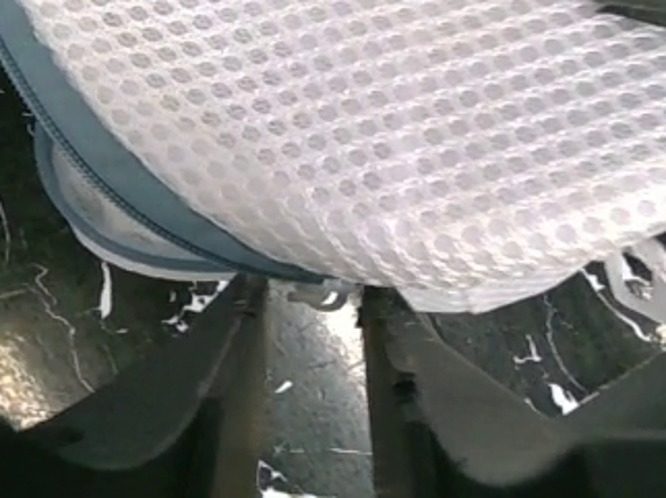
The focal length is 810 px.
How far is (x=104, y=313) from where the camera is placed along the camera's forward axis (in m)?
0.284

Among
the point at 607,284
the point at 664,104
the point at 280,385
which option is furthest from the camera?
the point at 607,284

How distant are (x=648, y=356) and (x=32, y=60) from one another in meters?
0.273

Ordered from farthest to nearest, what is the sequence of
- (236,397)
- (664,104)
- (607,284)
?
(607,284) → (664,104) → (236,397)

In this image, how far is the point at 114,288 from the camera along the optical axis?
0.935 ft

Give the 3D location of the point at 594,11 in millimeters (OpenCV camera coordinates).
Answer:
(41, -37, 125)

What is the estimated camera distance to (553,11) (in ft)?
0.412

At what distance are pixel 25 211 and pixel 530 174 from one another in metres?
0.209

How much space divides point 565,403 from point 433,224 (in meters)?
0.218

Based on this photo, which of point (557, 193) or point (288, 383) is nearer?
point (557, 193)

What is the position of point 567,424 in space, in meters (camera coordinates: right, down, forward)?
(0.091, 0.068, 0.317)

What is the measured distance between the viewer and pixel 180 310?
0.948 ft

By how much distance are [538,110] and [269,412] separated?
19.8 cm

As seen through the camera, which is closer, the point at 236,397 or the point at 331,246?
the point at 236,397

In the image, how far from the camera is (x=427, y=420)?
0.086 m

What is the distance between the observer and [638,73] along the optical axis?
0.120 metres

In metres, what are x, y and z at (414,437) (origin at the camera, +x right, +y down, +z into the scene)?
(0.008, 0.018, 0.081)

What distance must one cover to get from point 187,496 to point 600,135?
0.083 m

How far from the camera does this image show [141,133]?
0.407 feet

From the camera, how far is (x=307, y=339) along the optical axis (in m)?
0.298

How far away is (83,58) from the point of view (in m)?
0.123

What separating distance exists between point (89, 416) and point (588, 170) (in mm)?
77

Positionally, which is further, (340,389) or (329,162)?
(340,389)
